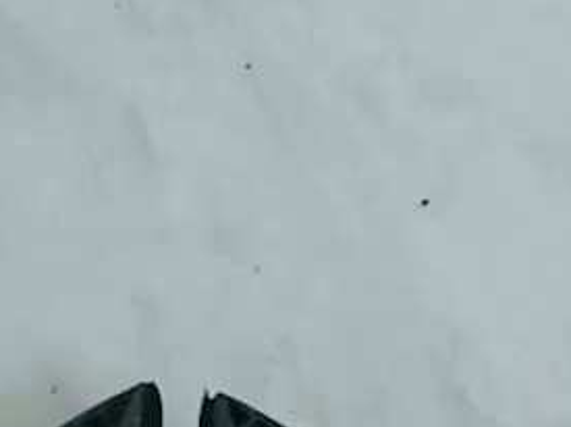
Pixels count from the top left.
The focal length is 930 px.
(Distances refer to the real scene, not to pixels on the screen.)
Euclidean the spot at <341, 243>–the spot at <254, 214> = 1.6 cm.
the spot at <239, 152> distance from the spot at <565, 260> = 5.7 cm.
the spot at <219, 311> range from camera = 15.7 cm.
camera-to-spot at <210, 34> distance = 17.1 cm.
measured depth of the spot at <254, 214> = 16.1 cm.
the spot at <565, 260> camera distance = 15.7 cm.
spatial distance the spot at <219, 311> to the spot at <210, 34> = 5.1 cm.
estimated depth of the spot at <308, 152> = 16.4 cm.
